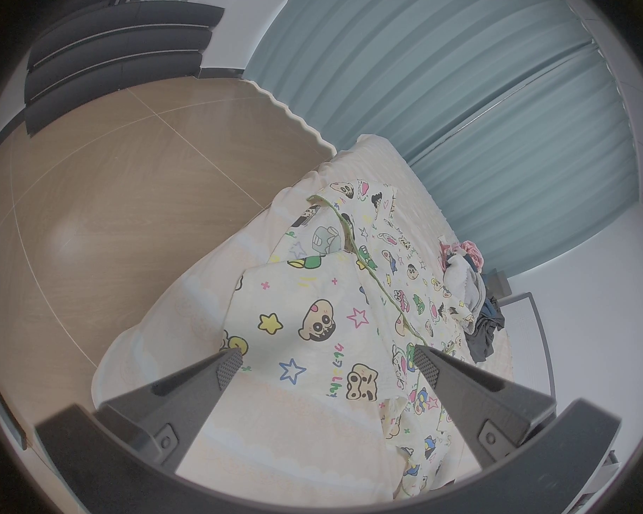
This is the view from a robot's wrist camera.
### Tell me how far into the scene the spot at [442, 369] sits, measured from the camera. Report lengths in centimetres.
Approximately 6.0 centimetres.

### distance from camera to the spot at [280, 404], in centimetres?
Around 12.9 centimetres.

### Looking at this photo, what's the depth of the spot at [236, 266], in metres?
Close to 0.178 metres.

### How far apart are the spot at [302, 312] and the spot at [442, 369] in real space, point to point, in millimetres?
Around 134 millimetres.

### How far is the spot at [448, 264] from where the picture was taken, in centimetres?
57.8 centimetres or so.

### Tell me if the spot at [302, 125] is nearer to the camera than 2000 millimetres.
Yes

